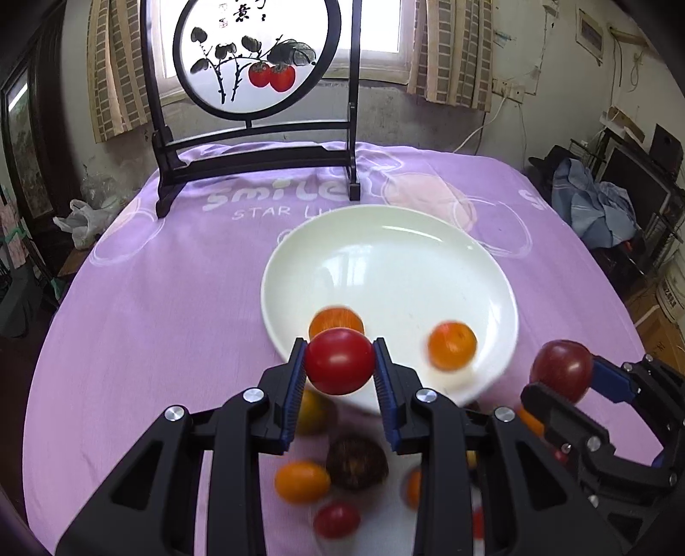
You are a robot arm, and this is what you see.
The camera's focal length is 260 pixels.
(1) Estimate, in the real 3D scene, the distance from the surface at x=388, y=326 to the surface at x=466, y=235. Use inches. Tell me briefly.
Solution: 6.2 inches or so.
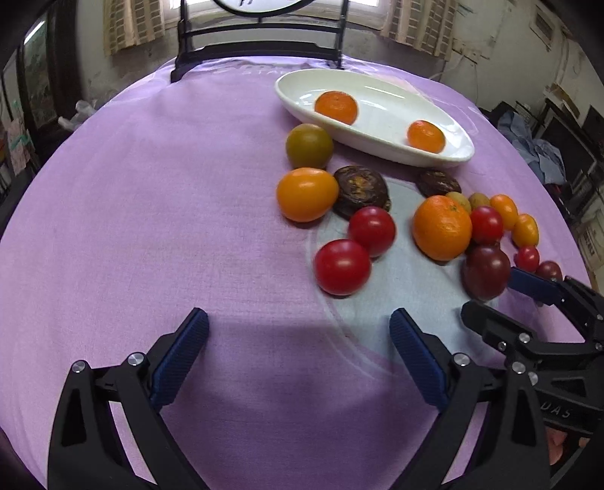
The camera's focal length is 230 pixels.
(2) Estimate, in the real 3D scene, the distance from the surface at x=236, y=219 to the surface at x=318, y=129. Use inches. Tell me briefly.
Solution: 3.7 inches or so.
